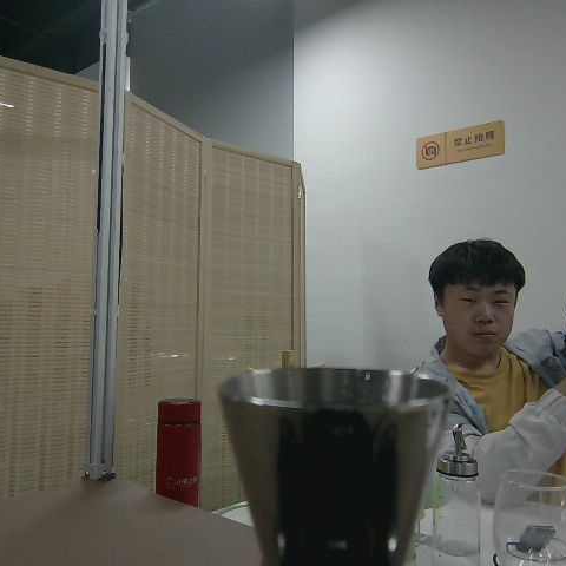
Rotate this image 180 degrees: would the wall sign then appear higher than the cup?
no
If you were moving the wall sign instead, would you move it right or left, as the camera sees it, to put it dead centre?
left
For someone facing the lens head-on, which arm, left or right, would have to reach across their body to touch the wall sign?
right
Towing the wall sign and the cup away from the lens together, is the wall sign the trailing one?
no
